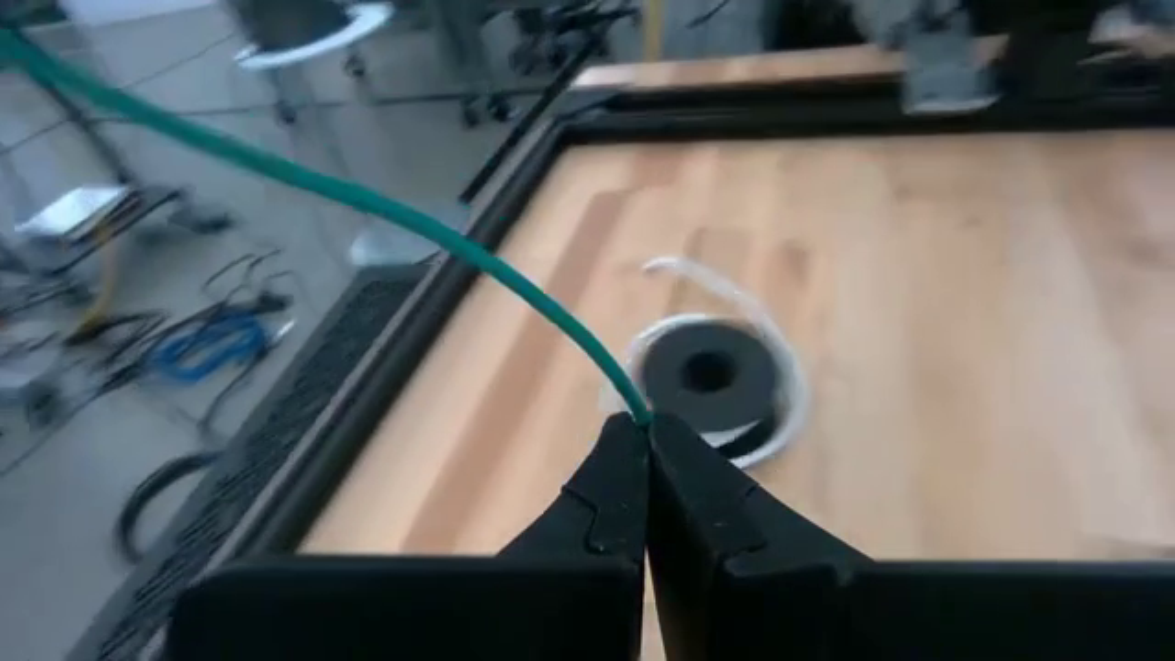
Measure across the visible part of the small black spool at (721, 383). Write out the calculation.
True span ≈ 6.9 cm
Opposite edges: (655, 340), (779, 422)
Apparent span = sqrt((779 - 655)^2 + (422 - 340)^2) = 149 px
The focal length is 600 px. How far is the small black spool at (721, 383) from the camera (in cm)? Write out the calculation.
Distance = focal length * true span / apparent span = 600 * 6.9 / 149 = 27.8 cm
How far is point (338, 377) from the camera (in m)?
0.649
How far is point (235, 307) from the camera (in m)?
1.824
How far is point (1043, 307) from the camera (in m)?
0.303
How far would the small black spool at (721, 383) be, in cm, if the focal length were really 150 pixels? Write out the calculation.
Distance = focal length * true span / apparent span = 150 * 6.9 / 149 = 6.9 cm
